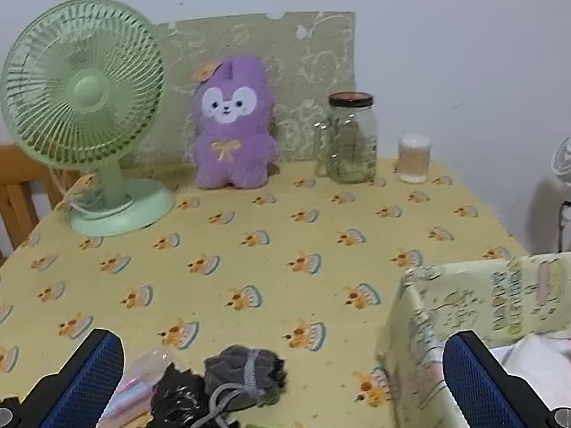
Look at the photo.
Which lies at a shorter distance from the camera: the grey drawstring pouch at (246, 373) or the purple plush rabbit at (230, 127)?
grey drawstring pouch
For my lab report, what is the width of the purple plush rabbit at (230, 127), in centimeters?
12.4
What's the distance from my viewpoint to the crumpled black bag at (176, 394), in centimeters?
25.0
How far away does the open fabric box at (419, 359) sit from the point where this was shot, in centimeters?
20.0
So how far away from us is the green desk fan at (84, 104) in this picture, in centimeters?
39.6
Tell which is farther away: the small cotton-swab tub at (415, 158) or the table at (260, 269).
small cotton-swab tub
